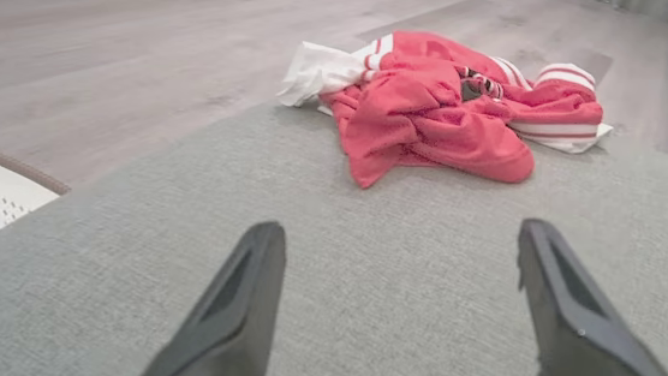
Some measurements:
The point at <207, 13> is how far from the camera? 174.5 centimetres.
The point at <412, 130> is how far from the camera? 36.0 centimetres.
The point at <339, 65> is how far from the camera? 42.3 centimetres.
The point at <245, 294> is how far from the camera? 8.8 centimetres.
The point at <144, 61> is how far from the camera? 138.3 centimetres.
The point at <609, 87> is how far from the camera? 190.0 centimetres.
